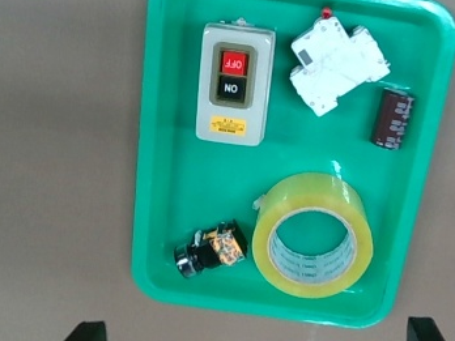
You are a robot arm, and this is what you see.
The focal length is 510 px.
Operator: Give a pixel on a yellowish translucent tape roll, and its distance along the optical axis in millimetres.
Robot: (314, 237), 520 mm
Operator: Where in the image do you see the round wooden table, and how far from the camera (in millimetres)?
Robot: I can't spot any round wooden table.
